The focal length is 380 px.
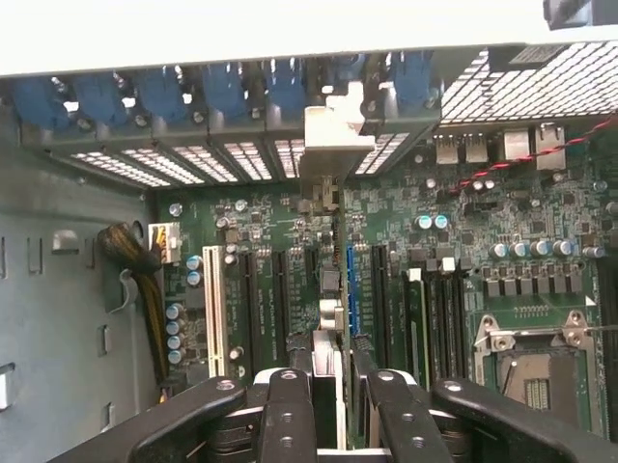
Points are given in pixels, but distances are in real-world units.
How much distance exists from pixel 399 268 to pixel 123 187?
17.0 cm

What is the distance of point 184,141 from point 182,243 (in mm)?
114

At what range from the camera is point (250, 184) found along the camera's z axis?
24.2cm

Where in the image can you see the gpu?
(327,361)

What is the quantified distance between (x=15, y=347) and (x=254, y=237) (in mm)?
136

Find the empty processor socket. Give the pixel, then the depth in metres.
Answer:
(537, 371), 0.235 metres

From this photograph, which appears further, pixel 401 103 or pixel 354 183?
pixel 354 183

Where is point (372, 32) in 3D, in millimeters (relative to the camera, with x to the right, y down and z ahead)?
(16, -50, 92)

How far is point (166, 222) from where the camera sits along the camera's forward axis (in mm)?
242

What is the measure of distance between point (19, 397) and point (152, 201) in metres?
0.137

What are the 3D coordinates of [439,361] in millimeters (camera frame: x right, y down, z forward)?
(82, 78, 235)

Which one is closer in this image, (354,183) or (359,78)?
(359,78)

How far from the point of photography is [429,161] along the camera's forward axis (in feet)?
0.765

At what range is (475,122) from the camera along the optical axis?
20.6cm

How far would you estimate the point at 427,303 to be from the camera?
0.234m

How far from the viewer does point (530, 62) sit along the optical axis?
0.110 m

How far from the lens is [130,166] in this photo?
17.3 centimetres

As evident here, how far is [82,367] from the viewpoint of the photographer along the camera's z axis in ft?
0.543
